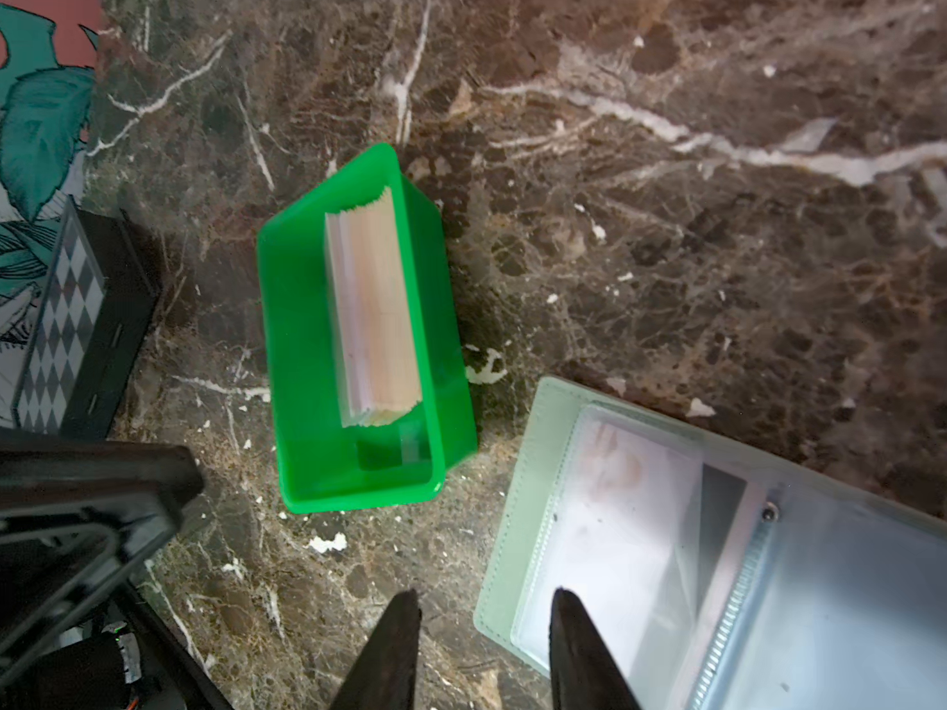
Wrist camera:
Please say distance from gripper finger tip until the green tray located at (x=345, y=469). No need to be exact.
Distance is 15 cm.
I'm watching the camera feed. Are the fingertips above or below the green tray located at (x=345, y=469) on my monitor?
In the image, the fingertips are below the green tray located at (x=345, y=469).
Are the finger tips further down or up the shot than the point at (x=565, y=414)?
The finger tips are further down in the shot.
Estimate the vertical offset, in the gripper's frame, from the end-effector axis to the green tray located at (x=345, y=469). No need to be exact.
The gripper should go 6 cm down.
